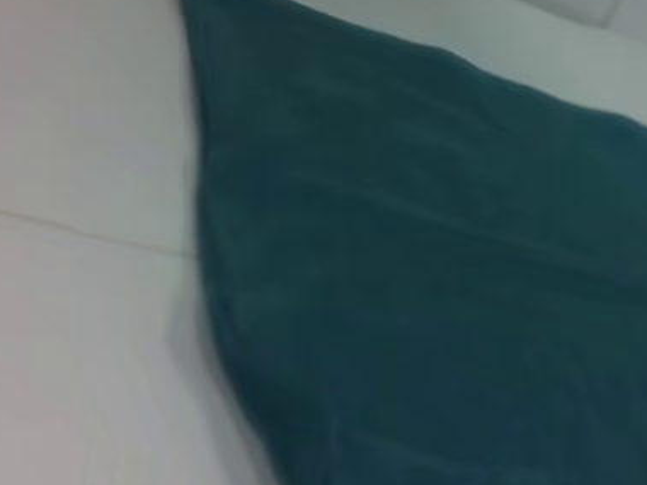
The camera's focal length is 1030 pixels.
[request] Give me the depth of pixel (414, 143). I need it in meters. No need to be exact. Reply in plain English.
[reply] The z-distance from the camera to pixel (414, 143) is 0.52 m.
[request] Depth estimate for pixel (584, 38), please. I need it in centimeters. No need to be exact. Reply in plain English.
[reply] Looking through the camera, pixel (584, 38) is about 92 cm away.
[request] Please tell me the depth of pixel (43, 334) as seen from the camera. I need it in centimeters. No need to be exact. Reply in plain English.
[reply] Looking through the camera, pixel (43, 334) is about 30 cm away.
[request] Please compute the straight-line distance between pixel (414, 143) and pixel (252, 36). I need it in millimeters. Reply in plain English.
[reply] The distance separating pixel (414, 143) and pixel (252, 36) is roughly 108 mm.
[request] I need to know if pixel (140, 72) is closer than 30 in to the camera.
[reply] yes
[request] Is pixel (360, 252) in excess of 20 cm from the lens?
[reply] yes
